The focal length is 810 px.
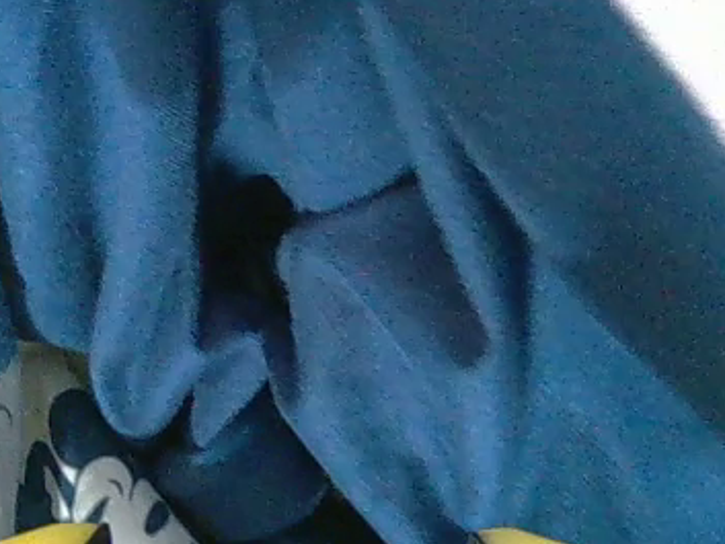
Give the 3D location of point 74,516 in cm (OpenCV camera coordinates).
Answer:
(-7.0, 6.0, 19.0)

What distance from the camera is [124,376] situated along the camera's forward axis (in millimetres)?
174

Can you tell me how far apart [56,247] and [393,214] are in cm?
6.2

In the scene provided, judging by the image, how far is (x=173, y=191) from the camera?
0.456ft

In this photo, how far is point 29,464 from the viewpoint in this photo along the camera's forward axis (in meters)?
0.19

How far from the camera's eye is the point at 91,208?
0.465ft

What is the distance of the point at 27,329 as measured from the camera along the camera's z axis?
16.9 centimetres

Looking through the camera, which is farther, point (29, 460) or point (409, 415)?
point (29, 460)

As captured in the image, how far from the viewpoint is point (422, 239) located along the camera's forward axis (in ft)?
0.45

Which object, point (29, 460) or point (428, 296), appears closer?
point (428, 296)

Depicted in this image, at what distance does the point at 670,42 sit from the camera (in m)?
0.43

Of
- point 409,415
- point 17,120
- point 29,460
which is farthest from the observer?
point 29,460

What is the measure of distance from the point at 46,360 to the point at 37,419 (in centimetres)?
1.5

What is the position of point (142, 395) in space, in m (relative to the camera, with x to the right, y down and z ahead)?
(-0.050, 0.028, 0.180)

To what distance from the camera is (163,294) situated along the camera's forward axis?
6.22 inches

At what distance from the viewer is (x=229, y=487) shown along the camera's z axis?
0.21 meters

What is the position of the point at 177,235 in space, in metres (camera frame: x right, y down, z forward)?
(-0.034, -0.007, 0.147)

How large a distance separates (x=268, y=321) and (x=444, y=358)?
0.05 metres

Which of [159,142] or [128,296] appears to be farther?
[128,296]

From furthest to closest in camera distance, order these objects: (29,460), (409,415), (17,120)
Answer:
(29,460) → (409,415) → (17,120)

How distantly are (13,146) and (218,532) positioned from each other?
0.401 feet

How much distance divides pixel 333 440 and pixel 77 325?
0.06 metres

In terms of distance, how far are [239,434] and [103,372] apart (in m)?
0.05
